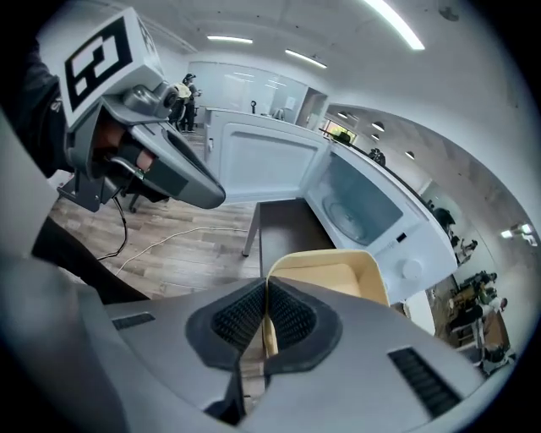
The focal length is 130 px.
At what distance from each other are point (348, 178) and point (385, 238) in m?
0.365

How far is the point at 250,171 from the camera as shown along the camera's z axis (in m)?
0.325

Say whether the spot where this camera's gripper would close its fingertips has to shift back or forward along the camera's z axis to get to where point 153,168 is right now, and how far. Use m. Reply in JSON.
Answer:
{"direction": "back", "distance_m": 0.035}

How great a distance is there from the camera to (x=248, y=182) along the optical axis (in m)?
0.349

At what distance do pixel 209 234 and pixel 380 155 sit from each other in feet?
8.496

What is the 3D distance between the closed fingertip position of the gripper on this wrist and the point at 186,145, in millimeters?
159

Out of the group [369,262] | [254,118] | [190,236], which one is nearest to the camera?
[369,262]

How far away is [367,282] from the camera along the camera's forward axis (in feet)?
0.482

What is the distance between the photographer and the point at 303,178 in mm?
426

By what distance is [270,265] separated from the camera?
28.3 cm

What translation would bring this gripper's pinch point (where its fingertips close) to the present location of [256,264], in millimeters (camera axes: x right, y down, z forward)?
(-97, 365, 929)

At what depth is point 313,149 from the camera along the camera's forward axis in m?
0.348

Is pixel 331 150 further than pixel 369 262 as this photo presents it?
Yes

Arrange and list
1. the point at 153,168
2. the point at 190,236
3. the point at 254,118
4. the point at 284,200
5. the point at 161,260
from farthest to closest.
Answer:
the point at 190,236 > the point at 161,260 > the point at 284,200 > the point at 254,118 > the point at 153,168

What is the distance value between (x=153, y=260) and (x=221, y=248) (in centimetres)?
56.8

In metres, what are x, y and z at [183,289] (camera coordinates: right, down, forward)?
(-0.590, 0.515, 0.707)

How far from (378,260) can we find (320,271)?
0.632 feet

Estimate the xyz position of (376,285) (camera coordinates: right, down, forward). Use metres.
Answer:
(0.157, 0.103, 0.139)

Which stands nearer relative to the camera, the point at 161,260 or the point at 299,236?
the point at 299,236

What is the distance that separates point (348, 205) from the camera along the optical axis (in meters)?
0.506

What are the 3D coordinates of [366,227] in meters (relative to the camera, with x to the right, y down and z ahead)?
(0.379, 0.051, 0.424)

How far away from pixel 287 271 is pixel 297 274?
1.4 cm

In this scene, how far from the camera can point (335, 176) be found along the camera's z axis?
47.3 centimetres

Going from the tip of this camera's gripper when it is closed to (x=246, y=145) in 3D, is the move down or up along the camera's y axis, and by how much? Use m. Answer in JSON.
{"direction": "up", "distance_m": 0.210}

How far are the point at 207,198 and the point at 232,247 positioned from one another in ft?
3.390

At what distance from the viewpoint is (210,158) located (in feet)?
0.818

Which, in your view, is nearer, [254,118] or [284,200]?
[254,118]
